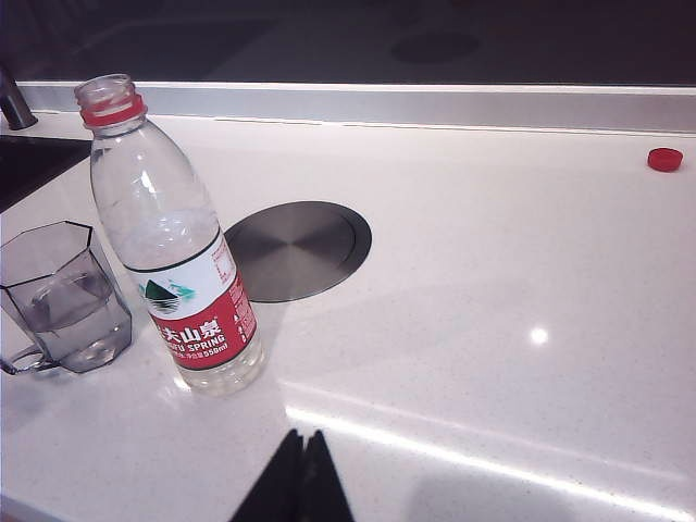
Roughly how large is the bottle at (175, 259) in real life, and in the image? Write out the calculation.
True size: about 22.0 cm
Edges: (99, 77), (231, 391)
Apparent size = sqrt((231 - 99)^2 + (391 - 77)^2) = 341 px
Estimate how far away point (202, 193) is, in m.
0.297
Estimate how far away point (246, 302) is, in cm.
35.0
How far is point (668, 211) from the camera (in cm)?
48.1
